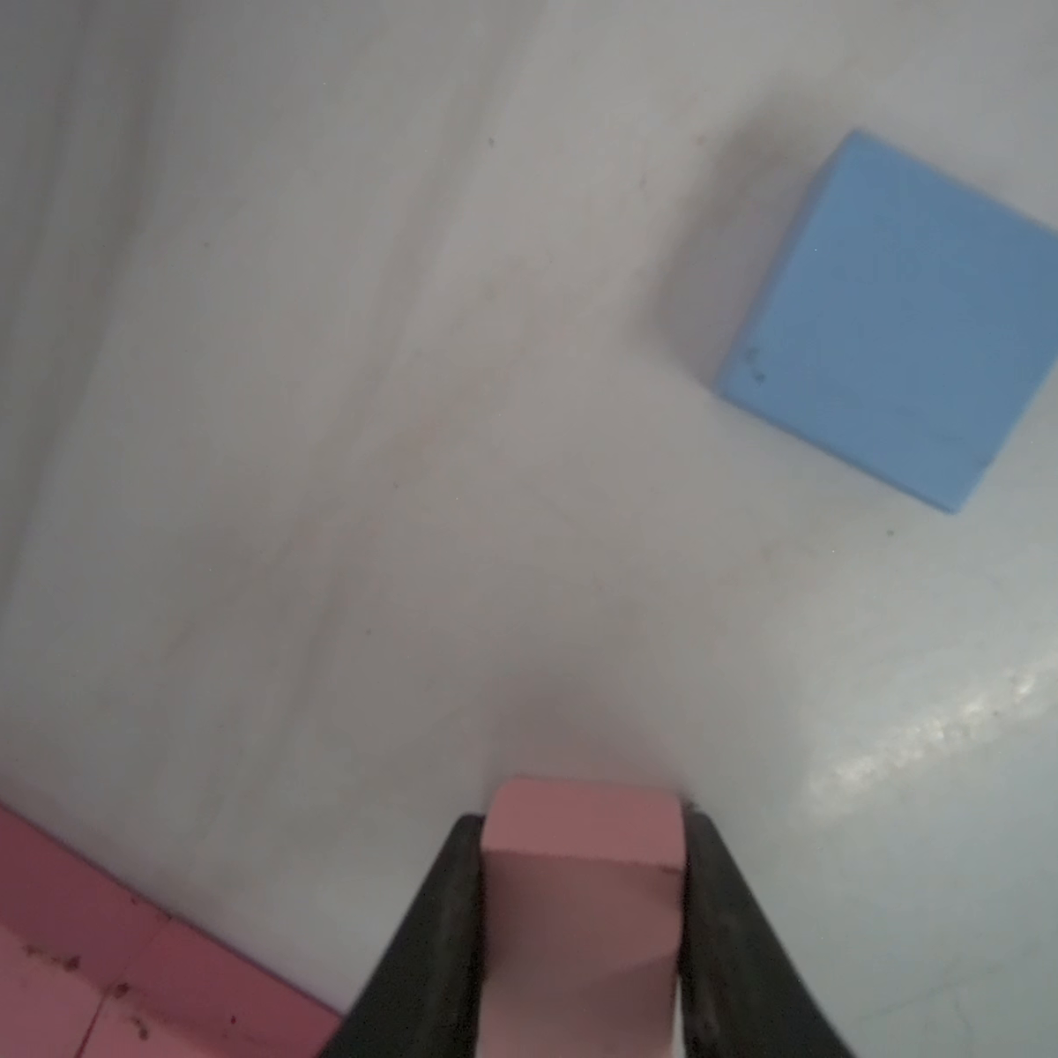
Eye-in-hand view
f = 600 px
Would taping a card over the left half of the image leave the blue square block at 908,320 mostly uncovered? Yes.
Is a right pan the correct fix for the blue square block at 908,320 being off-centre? Yes.
